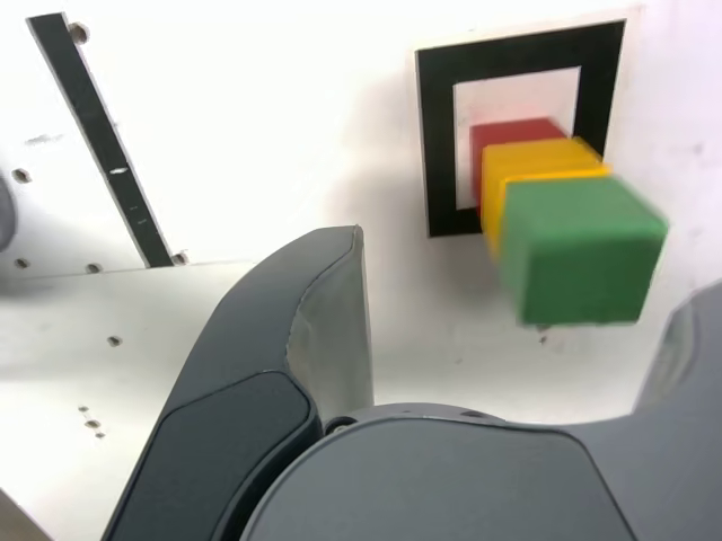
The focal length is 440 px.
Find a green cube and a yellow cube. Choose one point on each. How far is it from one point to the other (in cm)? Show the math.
Green cube: at (582, 239), depth ≈ 13.1 cm
Yellow cube: at (543, 160), depth ≈ 17.8 cm
Difference in the image plane ≈ 3.6 cm
Depth difference = 17.8 - 13.1 = 4.7 cm
Distance = sqrt(difference in the image plane^2 + depth difference^2) = sqrt(3.6^2 + 4.7^2) = 5.9 cm
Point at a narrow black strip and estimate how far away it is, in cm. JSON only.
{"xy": [49, 28], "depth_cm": 22.0}
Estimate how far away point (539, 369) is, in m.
0.325
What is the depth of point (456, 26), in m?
0.209
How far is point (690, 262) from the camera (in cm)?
26.9
